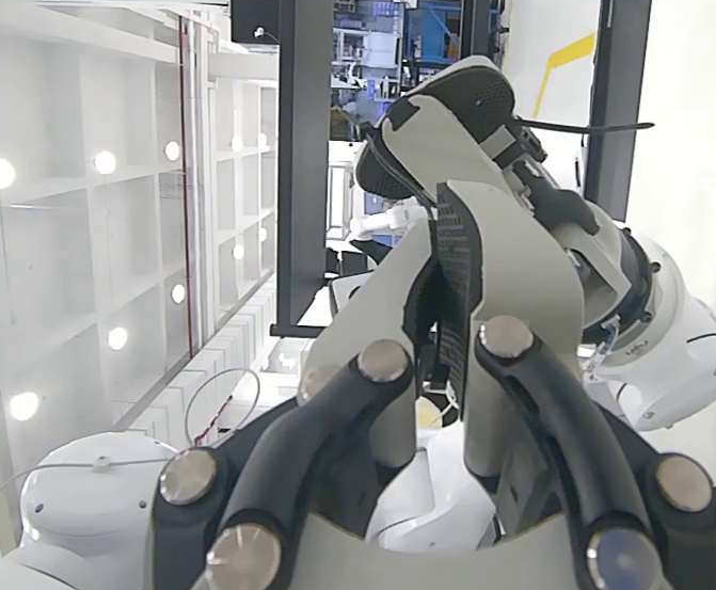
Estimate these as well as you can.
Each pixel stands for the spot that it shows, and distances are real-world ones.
Query: Next, the distance between the point at (376, 173) and the point at (376, 37).
Result: Straight line: 4.37 m.
Query: the point at (376, 173) vs the point at (142, 283), which is further away
Result: It's the point at (142, 283).
Query: What depth would a depth sensor at the camera report for the point at (316, 253)?
Result: Approximately 1.11 m.
Query: If I'm looking through this camera, how far away is the point at (174, 339)?
Result: I'd say 5.27 m.
Query: Along the viewing direction, how far away is the point at (146, 116)?
Result: The depth is 4.50 m.
Query: Estimate depth: the point at (376, 37).
Result: The point at (376, 37) sits about 4.03 m away.
Query: need distance the point at (146, 116) to the point at (174, 339)
Result: Just about 2.03 m.
Query: How far back from the lens is the point at (50, 317)?
Result: Approximately 3.91 m.
